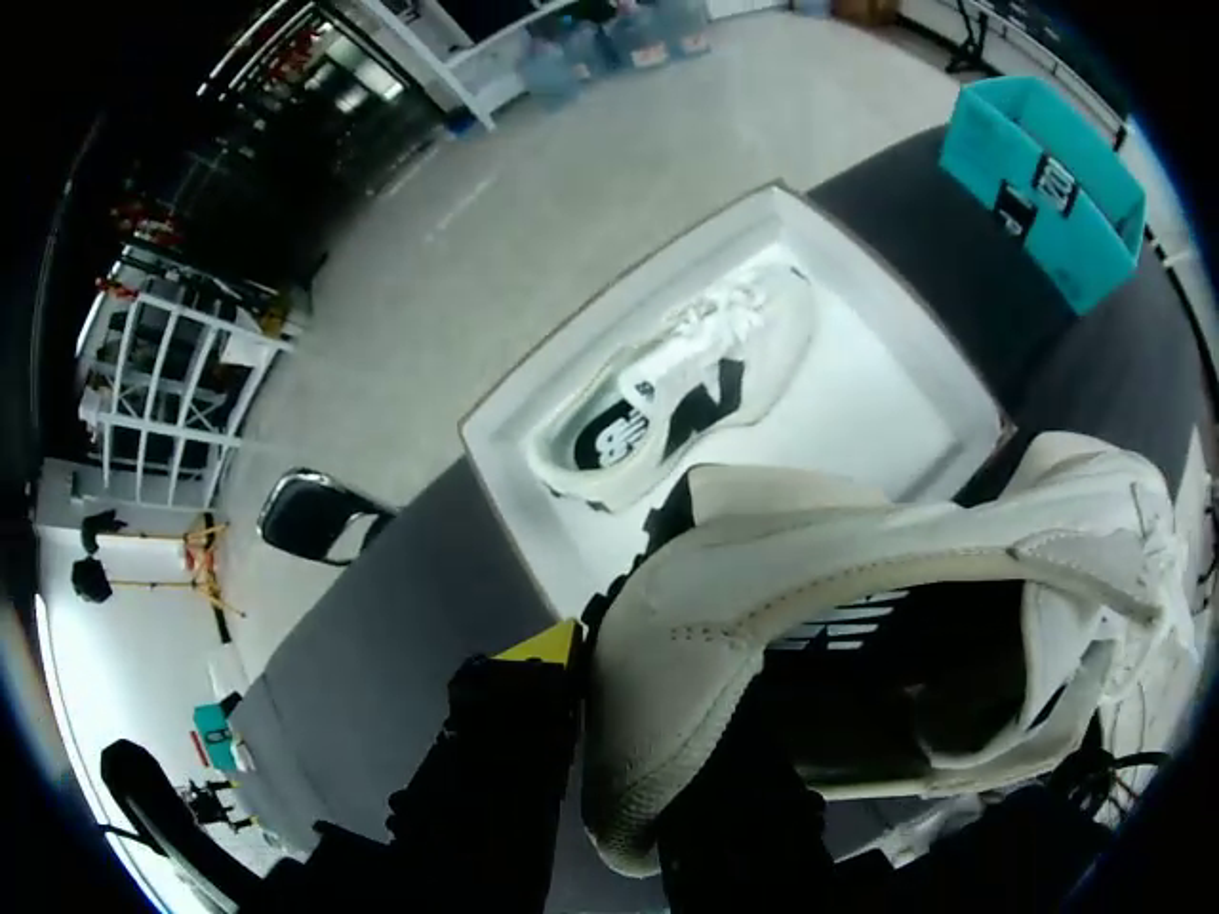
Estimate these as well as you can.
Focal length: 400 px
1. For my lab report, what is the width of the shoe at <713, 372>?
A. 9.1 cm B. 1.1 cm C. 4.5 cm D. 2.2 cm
A. 9.1 cm
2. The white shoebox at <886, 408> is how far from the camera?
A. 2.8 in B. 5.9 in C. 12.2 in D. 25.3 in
C. 12.2 in
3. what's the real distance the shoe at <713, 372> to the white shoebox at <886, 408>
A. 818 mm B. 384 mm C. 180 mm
C. 180 mm
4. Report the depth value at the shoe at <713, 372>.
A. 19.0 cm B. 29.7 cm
B. 29.7 cm
